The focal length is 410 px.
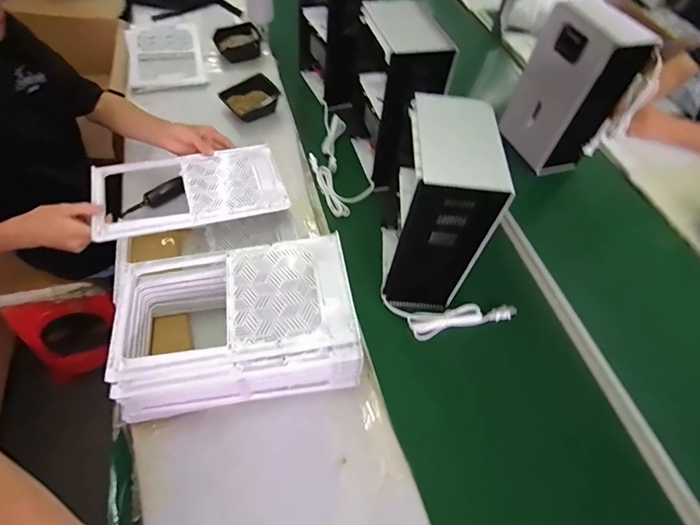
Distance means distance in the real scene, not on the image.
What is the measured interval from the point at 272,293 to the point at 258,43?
1.032m

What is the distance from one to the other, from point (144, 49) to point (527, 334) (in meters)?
1.349

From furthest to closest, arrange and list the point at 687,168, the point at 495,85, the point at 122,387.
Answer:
the point at 495,85, the point at 687,168, the point at 122,387

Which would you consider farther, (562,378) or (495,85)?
(495,85)

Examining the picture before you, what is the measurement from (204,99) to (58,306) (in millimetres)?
711

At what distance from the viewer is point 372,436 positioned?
0.668m

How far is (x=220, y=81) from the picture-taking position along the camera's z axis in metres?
1.213

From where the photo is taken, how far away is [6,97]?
90.9 cm

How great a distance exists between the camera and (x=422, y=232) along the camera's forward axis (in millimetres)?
650

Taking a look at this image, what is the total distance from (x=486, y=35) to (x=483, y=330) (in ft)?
4.376

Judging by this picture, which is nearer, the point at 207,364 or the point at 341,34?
the point at 207,364

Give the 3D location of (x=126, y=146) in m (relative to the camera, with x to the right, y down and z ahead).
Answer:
(-0.575, -0.300, 1.055)

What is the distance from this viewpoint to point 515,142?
1.143 metres

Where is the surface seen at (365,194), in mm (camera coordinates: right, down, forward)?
(37, -163, 979)

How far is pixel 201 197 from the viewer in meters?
0.805

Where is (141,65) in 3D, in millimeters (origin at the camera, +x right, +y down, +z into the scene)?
(-626, -593, 1231)

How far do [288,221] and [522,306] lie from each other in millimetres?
571

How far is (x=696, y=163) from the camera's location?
110.1 centimetres

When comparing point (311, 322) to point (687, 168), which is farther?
point (687, 168)

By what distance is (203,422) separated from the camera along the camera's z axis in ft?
2.212

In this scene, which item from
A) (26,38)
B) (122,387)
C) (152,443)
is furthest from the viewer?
(26,38)

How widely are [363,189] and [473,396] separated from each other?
54.8 cm

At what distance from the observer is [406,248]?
2.238 ft
